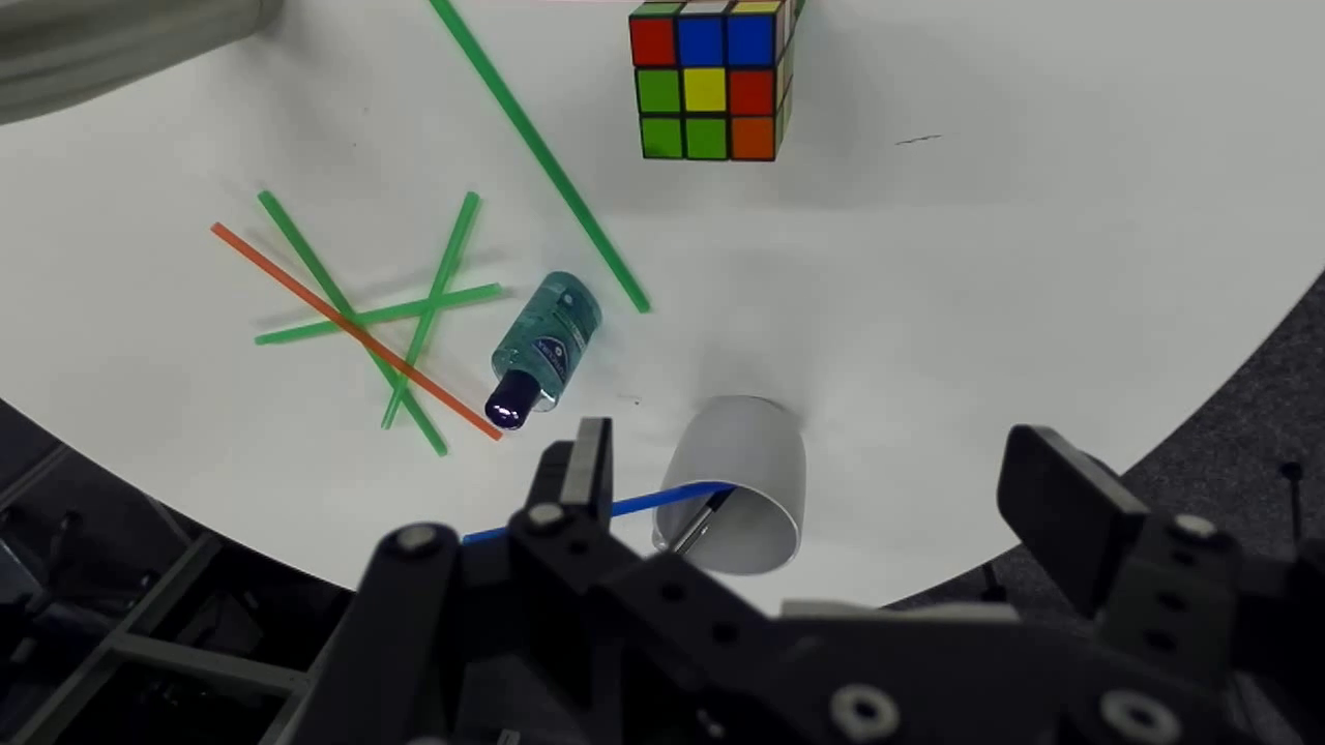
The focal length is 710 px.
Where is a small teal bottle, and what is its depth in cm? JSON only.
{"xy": [549, 336], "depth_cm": 42.9}
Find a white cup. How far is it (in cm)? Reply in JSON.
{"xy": [740, 445], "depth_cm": 44.5}
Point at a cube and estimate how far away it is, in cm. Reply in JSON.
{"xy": [708, 89], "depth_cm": 26.2}
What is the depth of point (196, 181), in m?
0.497
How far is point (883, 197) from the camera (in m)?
0.380
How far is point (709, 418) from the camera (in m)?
0.481
